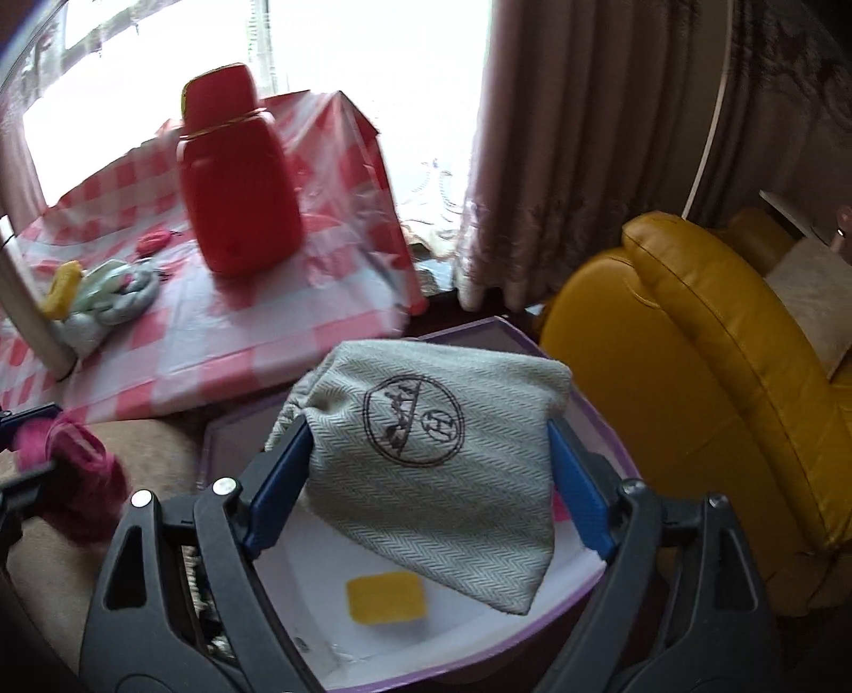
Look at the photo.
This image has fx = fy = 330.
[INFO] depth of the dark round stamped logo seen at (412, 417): 10.3 cm
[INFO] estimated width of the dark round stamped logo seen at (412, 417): 3.2 cm
